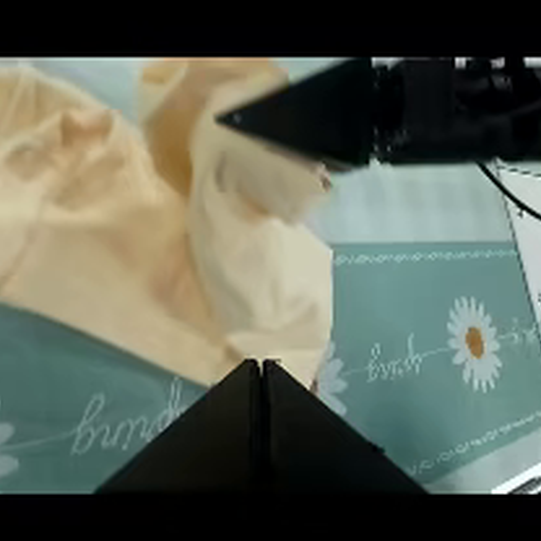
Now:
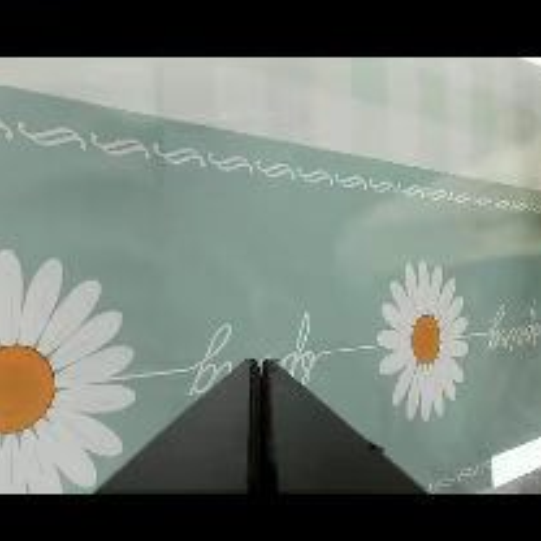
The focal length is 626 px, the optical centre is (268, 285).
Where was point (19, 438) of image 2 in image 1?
out of view
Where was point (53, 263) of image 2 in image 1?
out of view
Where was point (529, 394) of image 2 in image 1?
[416, 429]
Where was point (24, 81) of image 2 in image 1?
out of view
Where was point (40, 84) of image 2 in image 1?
out of view
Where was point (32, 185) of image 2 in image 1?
out of view
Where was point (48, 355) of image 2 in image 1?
out of view
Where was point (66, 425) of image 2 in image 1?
out of view
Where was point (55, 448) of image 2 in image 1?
out of view
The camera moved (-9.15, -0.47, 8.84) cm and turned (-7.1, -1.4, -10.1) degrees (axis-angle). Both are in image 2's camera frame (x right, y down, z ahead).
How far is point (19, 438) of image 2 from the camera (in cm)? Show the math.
Same point in image 1: out of view, so can't triangulate
Depth by eye ≈ 27.1 cm
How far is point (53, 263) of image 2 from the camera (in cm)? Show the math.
Same point in image 1: out of view, so can't triangulate
Depth by eye ≈ 28.3 cm
